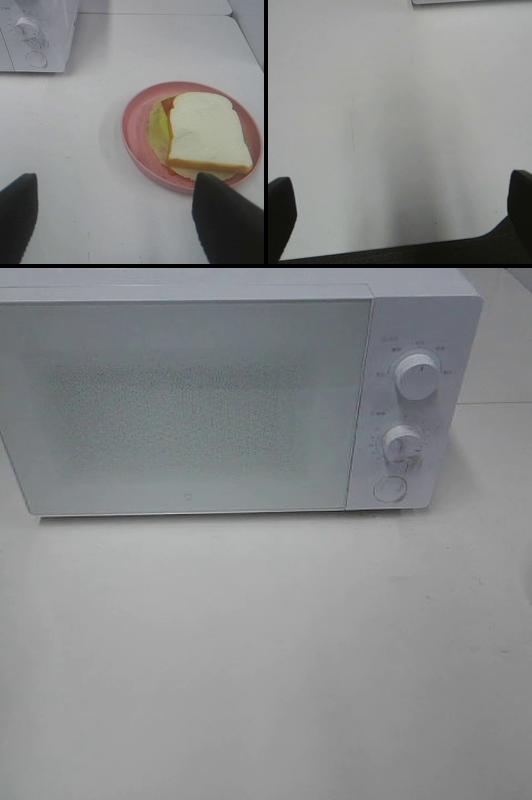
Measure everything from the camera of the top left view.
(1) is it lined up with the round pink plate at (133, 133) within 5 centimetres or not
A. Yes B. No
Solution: B
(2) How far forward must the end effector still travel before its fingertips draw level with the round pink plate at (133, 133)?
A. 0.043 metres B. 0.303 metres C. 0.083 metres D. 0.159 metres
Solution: B
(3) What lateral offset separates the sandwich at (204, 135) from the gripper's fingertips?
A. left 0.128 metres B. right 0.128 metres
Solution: B
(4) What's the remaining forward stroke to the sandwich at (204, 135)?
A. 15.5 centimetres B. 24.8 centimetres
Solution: B
